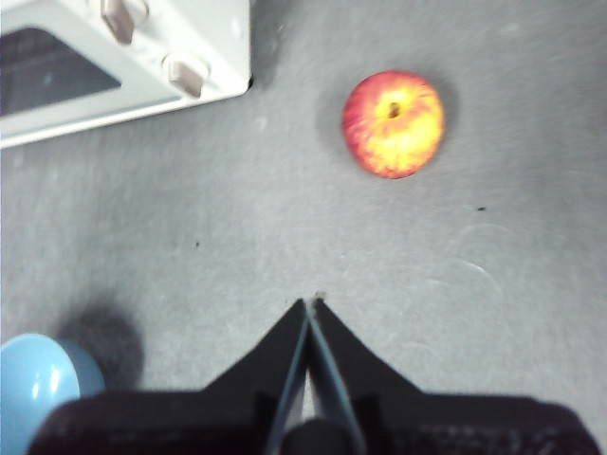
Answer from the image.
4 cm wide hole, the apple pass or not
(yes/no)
no

